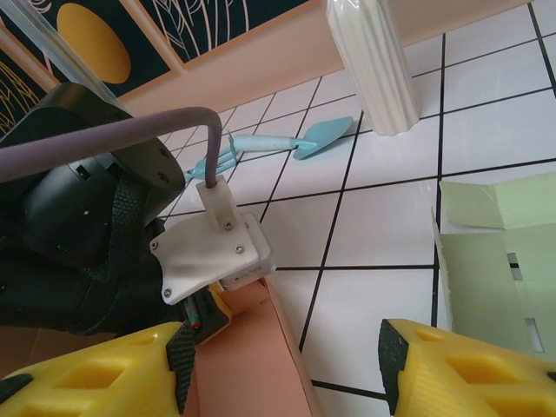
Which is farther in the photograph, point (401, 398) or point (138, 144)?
point (138, 144)

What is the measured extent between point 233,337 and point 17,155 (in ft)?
0.86

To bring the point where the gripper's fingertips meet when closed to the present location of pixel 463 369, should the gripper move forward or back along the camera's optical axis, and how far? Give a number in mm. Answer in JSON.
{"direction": "back", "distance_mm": 23}

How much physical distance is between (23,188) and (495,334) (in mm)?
266

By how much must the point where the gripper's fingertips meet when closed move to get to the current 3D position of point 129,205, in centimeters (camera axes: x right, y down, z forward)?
(-6.6, -3.7, 5.5)

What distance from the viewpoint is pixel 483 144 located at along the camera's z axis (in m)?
0.32

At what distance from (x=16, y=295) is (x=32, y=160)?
0.11 metres

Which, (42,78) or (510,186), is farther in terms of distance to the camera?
(42,78)

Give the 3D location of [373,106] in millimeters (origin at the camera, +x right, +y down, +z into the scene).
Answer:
(106, -117, 377)

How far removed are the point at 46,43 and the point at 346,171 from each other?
2.534 ft

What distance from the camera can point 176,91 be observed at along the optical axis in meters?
0.79

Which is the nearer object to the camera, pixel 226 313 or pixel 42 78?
pixel 226 313

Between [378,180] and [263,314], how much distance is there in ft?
0.59

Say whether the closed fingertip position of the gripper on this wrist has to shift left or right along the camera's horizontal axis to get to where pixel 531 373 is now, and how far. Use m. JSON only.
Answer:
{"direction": "right", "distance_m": 0.044}

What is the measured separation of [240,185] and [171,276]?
0.932 feet

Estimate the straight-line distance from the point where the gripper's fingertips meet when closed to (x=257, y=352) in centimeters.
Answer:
21.3

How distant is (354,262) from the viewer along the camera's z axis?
0.31 meters

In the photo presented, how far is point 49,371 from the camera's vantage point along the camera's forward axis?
0.213 ft

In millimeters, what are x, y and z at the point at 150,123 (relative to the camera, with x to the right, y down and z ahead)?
(-41, -28, 109)

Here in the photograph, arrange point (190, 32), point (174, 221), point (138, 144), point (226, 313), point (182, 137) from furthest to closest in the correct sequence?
point (182, 137) → point (190, 32) → point (174, 221) → point (226, 313) → point (138, 144)

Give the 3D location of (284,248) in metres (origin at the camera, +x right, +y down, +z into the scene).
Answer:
(0.007, 0.039, 0.364)

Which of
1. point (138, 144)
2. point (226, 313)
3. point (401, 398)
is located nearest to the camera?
point (401, 398)

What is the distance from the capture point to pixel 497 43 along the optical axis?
416mm

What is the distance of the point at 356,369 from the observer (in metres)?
0.24

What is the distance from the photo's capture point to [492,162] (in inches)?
11.94

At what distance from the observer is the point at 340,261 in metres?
0.32

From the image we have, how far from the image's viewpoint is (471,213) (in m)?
0.26
